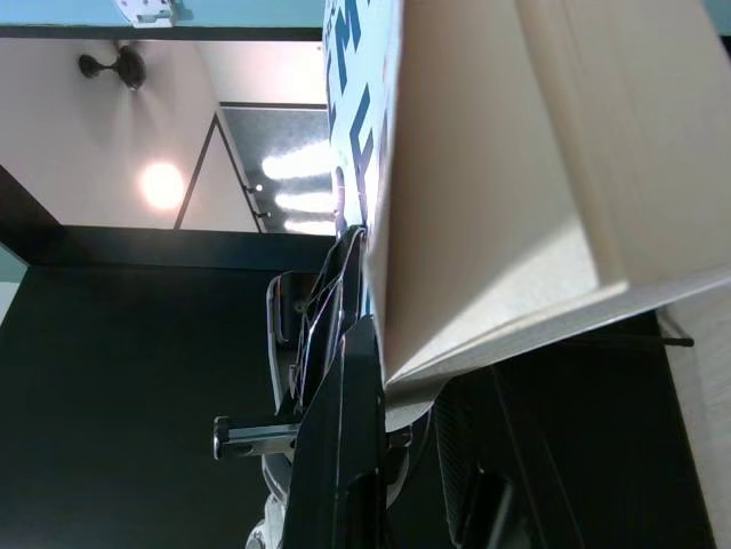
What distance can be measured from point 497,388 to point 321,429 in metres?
0.029

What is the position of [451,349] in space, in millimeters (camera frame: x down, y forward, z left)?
(12, 68, -12)

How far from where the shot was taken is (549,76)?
0.060 m

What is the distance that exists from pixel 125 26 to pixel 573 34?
1072 millimetres

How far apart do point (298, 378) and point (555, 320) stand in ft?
0.424

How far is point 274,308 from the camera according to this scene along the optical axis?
249 millimetres

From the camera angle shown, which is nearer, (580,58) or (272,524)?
(580,58)

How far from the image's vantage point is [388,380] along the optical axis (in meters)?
0.078

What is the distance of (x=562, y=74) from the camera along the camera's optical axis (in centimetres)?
5.9

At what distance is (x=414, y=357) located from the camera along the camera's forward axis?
7.3 centimetres

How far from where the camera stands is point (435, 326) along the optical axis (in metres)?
0.070

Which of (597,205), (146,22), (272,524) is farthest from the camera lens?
(146,22)

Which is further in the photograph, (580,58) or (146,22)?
(146,22)

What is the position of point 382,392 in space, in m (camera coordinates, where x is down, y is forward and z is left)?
(0.020, 0.074, -0.002)

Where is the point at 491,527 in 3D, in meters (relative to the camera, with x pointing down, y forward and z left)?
(0.038, 0.069, -0.019)

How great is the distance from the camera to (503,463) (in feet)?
0.217

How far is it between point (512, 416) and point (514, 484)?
0.010 metres

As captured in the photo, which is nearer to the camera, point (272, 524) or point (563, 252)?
point (563, 252)

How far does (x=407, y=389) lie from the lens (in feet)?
0.259

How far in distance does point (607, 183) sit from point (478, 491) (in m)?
0.046

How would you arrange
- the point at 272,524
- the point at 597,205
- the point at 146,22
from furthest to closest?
the point at 146,22
the point at 272,524
the point at 597,205

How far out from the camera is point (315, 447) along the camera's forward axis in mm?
69
